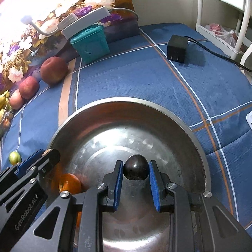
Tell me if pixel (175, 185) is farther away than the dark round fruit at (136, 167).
No
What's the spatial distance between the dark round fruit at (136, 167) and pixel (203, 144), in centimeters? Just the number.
10.1
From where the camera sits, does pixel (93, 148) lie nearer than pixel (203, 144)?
No
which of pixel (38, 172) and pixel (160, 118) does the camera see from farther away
pixel (160, 118)
